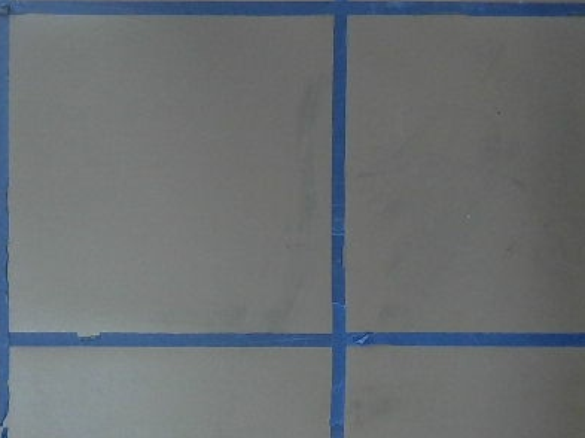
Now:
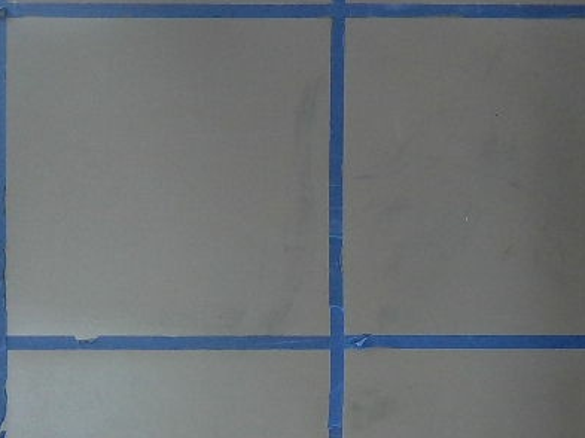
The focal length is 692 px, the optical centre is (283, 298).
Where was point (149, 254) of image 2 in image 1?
[151, 251]
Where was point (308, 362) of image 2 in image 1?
[310, 360]
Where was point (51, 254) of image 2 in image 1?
[53, 251]
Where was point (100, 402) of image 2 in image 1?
[102, 400]
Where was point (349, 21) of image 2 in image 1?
[351, 19]
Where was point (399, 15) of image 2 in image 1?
[401, 13]
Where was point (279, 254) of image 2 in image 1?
[281, 251]
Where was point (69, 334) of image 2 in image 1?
[71, 331]
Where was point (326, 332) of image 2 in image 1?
[328, 330]
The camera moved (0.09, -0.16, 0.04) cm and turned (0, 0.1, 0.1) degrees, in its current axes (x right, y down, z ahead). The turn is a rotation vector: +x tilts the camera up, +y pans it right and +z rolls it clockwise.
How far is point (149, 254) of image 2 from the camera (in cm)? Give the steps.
Same point in image 1: (151, 251)
Lens distortion: small
Without the rotation = (151, 251) rotated by (0, -0.1, -0.1) degrees = (150, 251)
Disparity in y = 251 - 254 = -3 px, too small to triangulate
Estimated depth ~ 49.6 cm
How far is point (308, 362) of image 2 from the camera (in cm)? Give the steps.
Same point in image 1: (310, 360)
Lens distortion: small
Without the rotation = (310, 360) rotated by (0, -0.1, -0.1) degrees = (309, 360)
Disparity in y = 360 - 362 = -2 px, too small to triangulate
Estimated depth ~ 50.1 cm
